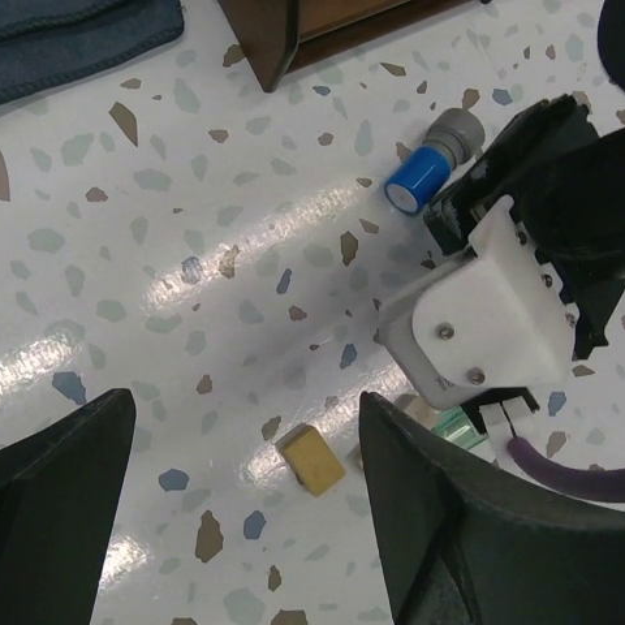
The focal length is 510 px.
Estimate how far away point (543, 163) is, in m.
0.202
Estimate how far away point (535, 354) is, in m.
0.162
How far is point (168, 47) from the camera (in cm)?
29.4
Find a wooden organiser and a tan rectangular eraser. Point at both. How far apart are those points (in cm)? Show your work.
Wooden organiser: at (285, 35), depth ≈ 25.5 cm
Tan rectangular eraser: at (304, 448), depth ≈ 27.8 cm
Difference in the image plane ≈ 21.5 cm
Depth difference = 27.8 − 25.5 = 2.3 cm
Straight-line distance = √(difference in the image plane² + depth difference²) = √(21.5² + 2.3²) = 21.6 cm
